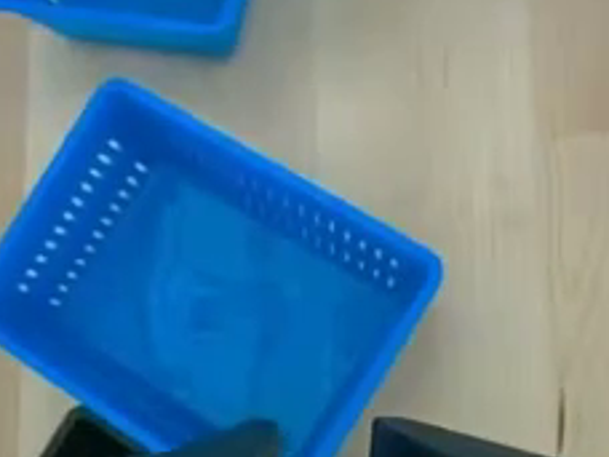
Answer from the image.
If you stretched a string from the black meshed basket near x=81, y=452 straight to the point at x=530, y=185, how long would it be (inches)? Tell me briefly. ~8.6 in
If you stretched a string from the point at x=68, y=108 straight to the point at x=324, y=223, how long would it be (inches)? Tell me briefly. ~6.0 in
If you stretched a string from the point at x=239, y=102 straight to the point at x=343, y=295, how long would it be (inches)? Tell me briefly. ~4.1 in
